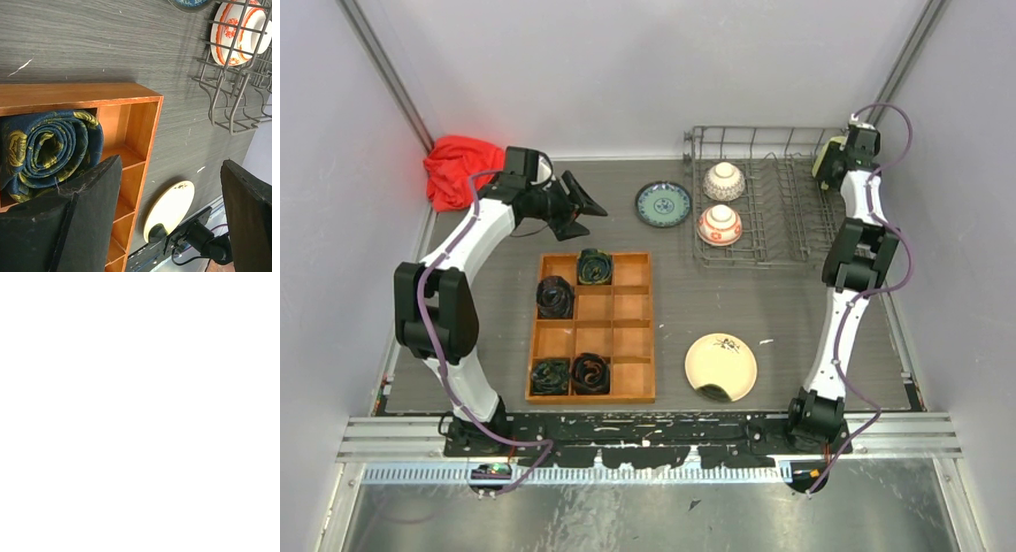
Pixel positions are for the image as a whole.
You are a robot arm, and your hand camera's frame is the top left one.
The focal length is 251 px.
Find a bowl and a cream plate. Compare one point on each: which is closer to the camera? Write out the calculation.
Bowl: at (229, 29), depth ≈ 36.1 cm
Cream plate: at (169, 210), depth ≈ 54.6 cm
Depths: 36.1 < 54.6
Closer: bowl
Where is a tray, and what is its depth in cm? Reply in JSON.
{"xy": [66, 92], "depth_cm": 22.6}
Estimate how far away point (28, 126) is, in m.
0.17
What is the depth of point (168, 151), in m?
0.45
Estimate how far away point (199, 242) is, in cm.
64.5
